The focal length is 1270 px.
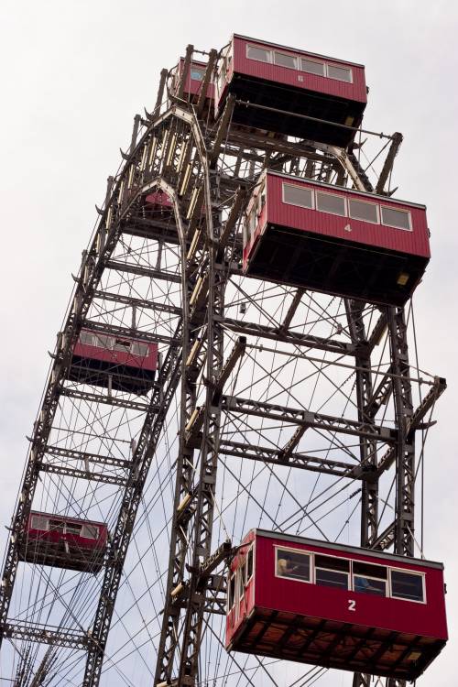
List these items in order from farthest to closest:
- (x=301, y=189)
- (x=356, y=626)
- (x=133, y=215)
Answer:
(x=133, y=215), (x=301, y=189), (x=356, y=626)

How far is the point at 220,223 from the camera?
42812 millimetres

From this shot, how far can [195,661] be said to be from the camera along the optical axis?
35656 millimetres

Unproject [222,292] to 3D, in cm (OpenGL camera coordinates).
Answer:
(-22, 163, -4072)

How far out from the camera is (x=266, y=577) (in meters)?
33.2

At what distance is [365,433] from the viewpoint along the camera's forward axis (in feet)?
131

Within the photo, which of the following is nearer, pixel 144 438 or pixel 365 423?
pixel 365 423

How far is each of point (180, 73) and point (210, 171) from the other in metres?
10.00

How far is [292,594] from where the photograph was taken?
33188 mm

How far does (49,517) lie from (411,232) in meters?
34.5

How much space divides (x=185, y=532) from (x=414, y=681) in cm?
810

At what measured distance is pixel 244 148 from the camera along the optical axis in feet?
159

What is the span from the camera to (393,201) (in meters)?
40.3

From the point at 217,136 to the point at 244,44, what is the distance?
4.08m

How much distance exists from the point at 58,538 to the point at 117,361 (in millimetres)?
10166

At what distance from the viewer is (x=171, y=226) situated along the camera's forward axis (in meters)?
61.6

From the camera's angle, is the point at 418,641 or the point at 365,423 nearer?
the point at 418,641

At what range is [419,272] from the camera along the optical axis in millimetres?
39500

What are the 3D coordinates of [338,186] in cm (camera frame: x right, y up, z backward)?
(347, 498, -4022)

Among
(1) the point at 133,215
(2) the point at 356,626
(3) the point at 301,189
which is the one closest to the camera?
(2) the point at 356,626

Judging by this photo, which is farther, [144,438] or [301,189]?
[144,438]

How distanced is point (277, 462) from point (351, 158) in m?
11.8

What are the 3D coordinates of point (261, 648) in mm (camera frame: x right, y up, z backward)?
(900, -8452, -35094)
